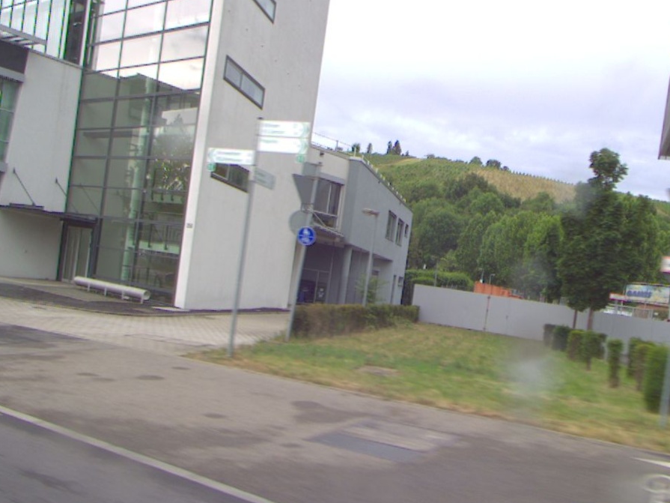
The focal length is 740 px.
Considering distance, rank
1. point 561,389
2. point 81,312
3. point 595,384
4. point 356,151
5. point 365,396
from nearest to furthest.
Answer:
1. point 365,396
2. point 561,389
3. point 595,384
4. point 81,312
5. point 356,151

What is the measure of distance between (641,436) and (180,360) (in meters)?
7.06

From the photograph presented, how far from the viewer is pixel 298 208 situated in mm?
38148

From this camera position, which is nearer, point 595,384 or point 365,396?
point 365,396

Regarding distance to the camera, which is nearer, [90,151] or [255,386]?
[255,386]

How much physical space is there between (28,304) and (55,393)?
1218cm

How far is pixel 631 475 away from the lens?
23.6 ft

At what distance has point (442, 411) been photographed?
31.6 feet

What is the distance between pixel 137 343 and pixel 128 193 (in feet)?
72.8

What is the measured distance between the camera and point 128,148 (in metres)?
35.0

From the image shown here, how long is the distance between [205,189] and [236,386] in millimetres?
17375

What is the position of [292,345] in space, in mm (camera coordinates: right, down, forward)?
(-928, 2000, 16350)

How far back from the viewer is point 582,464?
7.48m

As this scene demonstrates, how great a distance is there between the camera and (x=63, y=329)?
15.1 metres

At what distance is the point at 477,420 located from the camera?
30.2ft

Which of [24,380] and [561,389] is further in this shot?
[561,389]

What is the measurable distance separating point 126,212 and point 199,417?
2829cm

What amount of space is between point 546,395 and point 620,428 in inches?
127

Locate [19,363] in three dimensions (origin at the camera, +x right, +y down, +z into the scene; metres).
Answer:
(-4.39, 1.52, 10.66)

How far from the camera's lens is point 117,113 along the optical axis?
3442cm

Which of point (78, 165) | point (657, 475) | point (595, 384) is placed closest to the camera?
point (657, 475)

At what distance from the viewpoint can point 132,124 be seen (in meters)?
35.1

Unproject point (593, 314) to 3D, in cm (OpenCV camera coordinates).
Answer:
(1124, 262, 3126)
